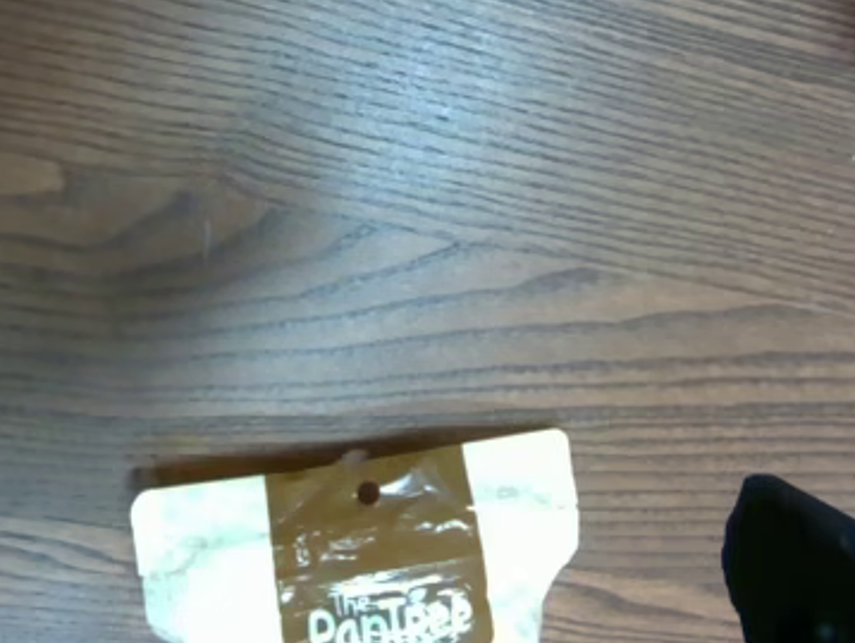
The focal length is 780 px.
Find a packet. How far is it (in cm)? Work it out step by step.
Pixel: (376, 560)
Opposite edges: (147, 600), (575, 541)
Span in pixels = sqrt((575 - 147)^2 + (600 - 541)^2) = 432 px
True span: about 15.8 cm
Depth = focal length * true span / span in pixels = 780 * 15.8 / 432 = 28.5 cm
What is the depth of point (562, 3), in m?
0.261
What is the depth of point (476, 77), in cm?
26.1
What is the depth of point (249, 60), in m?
0.248
